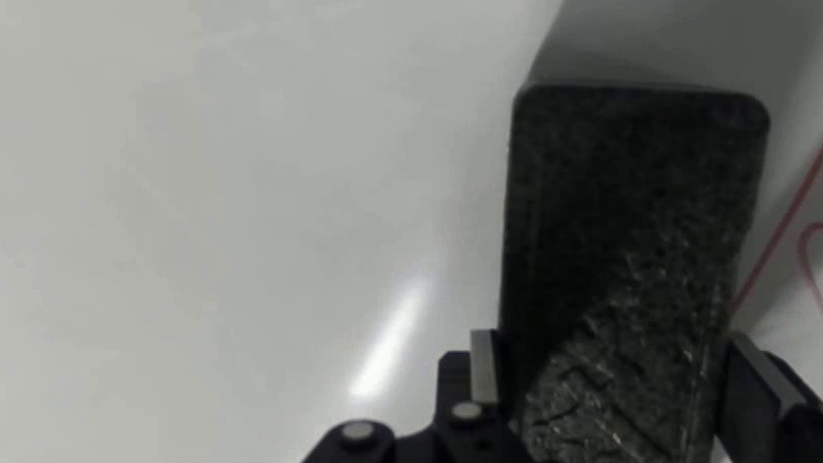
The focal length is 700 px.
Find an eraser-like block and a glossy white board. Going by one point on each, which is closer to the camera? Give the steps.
Eraser-like block: pixel (635, 189), depth ≈ 14.3 cm
Glossy white board: pixel (183, 175), depth ≈ 18.5 cm
Compare the depths: 14.3 < 18.5
Closer to the camera: eraser-like block
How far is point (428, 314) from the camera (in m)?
0.194
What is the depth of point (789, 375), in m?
0.146
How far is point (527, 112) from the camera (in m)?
0.140
